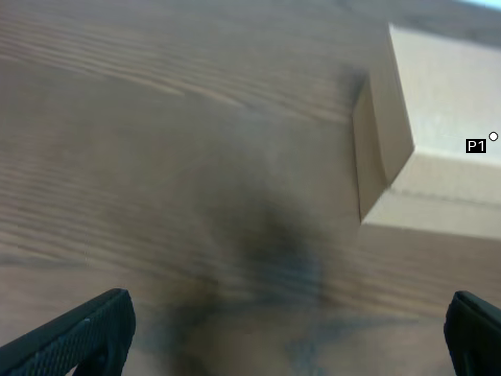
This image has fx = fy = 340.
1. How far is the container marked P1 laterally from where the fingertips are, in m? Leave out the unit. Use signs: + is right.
+0.137
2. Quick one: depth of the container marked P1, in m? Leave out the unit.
0.223
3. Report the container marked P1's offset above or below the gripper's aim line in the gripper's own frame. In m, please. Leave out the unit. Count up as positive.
+0.005
